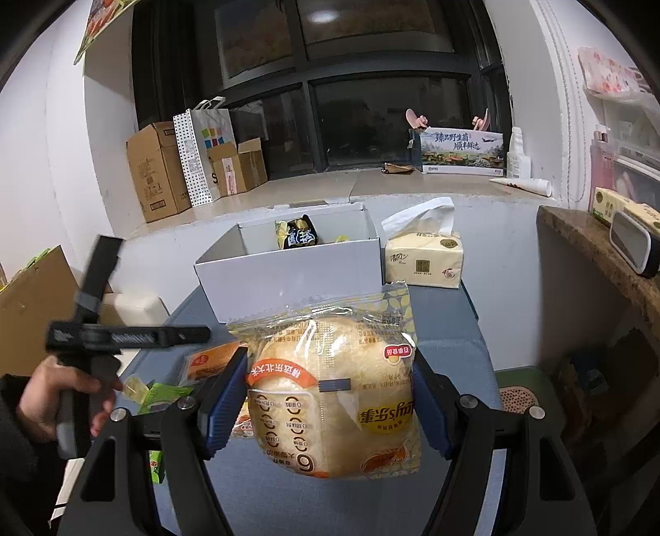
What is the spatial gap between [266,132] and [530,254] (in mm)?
1119

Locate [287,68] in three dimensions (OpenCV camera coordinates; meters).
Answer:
(-0.158, -0.915, 0.768)

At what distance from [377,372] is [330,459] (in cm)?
4.6

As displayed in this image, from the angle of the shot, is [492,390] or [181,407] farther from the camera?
[492,390]

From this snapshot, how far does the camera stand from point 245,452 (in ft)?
0.719

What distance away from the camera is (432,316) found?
36.1cm

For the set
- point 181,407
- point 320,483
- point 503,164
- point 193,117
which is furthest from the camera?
point 193,117

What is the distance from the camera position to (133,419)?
6.1 centimetres

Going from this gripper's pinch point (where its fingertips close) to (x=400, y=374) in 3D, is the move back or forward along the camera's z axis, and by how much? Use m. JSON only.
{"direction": "back", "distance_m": 0.029}

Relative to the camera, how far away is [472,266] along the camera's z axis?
550 mm

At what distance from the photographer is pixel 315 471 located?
0.094 m

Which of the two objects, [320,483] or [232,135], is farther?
[232,135]

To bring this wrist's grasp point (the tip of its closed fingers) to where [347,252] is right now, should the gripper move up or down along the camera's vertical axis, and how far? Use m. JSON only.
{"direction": "up", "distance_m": 0.081}

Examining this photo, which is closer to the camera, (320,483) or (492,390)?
(320,483)

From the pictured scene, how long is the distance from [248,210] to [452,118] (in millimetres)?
907

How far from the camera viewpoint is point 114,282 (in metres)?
0.891

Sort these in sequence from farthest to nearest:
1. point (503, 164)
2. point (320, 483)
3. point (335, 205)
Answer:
1. point (503, 164)
2. point (335, 205)
3. point (320, 483)

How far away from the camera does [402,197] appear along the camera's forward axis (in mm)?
507

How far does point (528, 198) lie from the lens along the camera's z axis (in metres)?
0.437

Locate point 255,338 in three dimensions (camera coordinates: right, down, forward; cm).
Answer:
(-3.4, 2.6, 11.9)

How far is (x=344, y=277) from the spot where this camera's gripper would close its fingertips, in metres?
0.240

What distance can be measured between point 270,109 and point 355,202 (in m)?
0.775

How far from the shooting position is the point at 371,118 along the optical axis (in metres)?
0.876

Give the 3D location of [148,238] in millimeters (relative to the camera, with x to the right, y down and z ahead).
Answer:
(-605, -161, 704)

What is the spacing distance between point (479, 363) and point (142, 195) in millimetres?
1216

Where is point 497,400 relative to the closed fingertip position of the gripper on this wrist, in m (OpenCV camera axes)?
(0.193, 0.094, 0.087)

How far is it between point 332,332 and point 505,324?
0.745 metres
